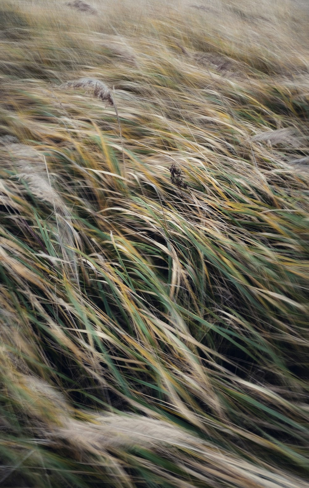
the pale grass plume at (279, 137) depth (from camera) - 189 centimetres.
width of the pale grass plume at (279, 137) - 8 centimetres.
